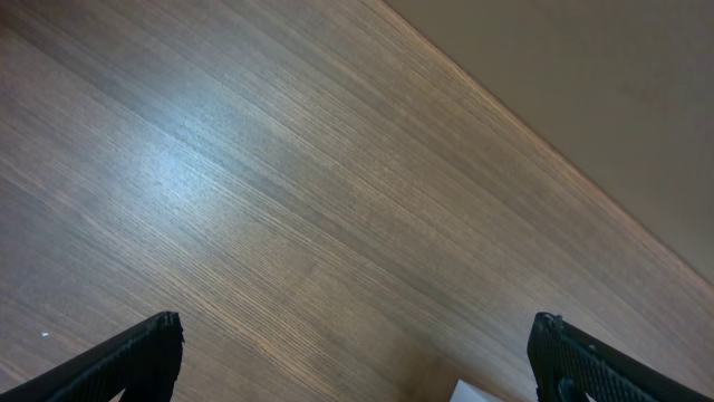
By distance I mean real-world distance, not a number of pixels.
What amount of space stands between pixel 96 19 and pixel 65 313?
28.4 cm

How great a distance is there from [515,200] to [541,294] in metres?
0.113

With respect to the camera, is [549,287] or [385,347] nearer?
[385,347]

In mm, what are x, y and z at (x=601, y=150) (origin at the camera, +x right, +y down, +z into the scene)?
(271, -58, 398)

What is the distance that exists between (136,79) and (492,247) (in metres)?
0.416

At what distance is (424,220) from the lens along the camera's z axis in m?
0.401

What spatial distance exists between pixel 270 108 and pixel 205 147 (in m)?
0.077

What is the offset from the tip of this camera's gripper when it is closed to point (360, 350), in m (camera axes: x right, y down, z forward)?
(0.004, 0.118, 0.277)

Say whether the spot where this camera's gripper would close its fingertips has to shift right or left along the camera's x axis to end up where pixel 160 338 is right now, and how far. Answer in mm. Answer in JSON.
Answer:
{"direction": "left", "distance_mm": 46}

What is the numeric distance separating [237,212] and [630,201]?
459 millimetres

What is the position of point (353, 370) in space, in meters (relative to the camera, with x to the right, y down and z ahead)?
(-0.005, 0.171, 0.368)

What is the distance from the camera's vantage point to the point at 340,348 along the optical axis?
0.368m

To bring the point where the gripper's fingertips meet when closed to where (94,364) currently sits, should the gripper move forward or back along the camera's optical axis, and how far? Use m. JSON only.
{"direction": "back", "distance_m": 0.030}

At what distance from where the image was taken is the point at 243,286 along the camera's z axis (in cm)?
35.6

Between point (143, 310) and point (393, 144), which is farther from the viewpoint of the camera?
point (393, 144)

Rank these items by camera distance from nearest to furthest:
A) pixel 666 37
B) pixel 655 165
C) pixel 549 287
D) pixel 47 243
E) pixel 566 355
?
pixel 566 355 → pixel 666 37 → pixel 47 243 → pixel 655 165 → pixel 549 287

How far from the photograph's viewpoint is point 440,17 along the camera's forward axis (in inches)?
15.20

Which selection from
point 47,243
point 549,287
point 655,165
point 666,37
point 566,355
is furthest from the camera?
point 549,287

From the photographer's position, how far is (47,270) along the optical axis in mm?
324

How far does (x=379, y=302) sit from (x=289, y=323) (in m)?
0.095

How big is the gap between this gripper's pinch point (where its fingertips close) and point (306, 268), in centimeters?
28.2

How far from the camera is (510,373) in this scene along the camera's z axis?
0.402 meters

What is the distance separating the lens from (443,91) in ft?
1.387

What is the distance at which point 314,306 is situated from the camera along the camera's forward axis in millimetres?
367

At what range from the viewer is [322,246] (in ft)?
1.233

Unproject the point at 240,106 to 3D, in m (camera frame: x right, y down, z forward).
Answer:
(-0.122, -0.099, 0.375)

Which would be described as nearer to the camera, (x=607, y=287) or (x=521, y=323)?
(x=521, y=323)
